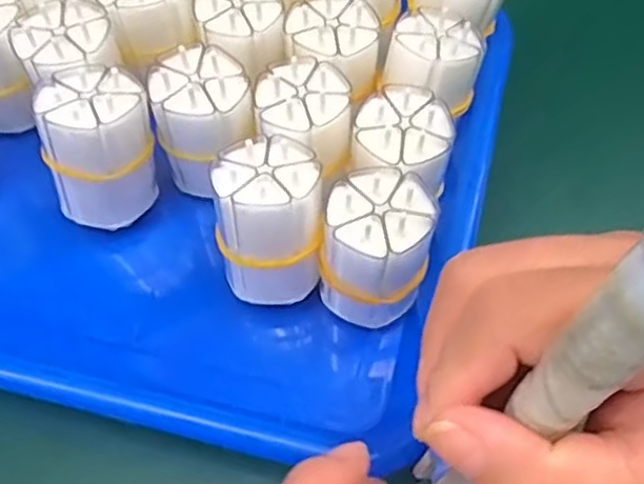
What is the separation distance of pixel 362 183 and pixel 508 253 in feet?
0.267

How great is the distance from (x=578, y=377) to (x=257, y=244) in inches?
5.50

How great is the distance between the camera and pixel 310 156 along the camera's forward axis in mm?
265

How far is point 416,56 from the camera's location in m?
0.286

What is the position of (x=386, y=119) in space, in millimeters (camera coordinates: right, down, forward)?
(24, -46, 272)

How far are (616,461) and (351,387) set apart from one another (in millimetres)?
126

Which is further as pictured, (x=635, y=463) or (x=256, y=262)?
(x=256, y=262)

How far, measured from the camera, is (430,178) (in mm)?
267

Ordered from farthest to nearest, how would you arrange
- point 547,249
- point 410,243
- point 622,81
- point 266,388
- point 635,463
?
point 622,81
point 266,388
point 410,243
point 547,249
point 635,463

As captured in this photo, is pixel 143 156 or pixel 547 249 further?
pixel 143 156

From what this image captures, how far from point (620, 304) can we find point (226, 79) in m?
0.193

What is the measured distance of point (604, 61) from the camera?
113.7 centimetres

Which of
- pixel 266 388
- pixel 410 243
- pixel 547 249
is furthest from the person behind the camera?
pixel 266 388

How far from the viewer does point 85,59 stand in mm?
290

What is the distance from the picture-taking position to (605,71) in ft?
3.756

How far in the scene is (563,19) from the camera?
45.13 inches

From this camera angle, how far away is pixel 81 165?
277 millimetres

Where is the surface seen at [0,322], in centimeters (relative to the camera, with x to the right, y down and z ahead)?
(-12.5, 3.1, 28.9)

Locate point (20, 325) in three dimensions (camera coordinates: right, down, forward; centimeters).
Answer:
(-11.8, 3.3, 29.0)

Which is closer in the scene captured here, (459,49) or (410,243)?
(410,243)

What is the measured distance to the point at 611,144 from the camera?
1.214 meters

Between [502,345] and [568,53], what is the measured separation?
1.110m
